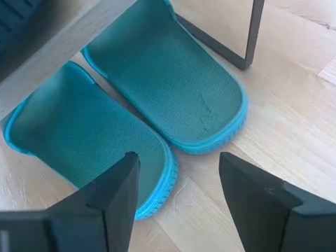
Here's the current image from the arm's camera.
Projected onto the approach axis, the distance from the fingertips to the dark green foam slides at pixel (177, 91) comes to 11.2 cm.
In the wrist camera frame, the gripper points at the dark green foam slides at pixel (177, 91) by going up.
